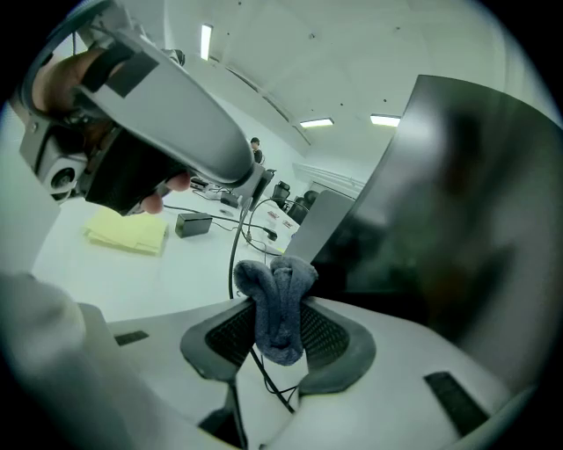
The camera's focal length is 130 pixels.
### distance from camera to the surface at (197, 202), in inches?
The distance between the lens and the surface at (197, 202) is 19.7 inches.

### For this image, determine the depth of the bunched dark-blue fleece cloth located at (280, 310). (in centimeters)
Along the camera's viewing axis, the bunched dark-blue fleece cloth located at (280, 310) is 8.8 centimeters out.

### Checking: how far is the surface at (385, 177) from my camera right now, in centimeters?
The surface at (385, 177) has a depth from the camera of 10.1 centimeters.

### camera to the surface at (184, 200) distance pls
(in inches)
The surface at (184, 200) lies at roughly 17.7 inches from the camera.

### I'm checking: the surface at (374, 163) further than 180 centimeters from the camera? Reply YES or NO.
YES

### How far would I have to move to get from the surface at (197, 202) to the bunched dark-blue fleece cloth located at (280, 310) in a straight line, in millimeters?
As the crow flies, the surface at (197, 202) to the bunched dark-blue fleece cloth located at (280, 310) is 568 millimeters.

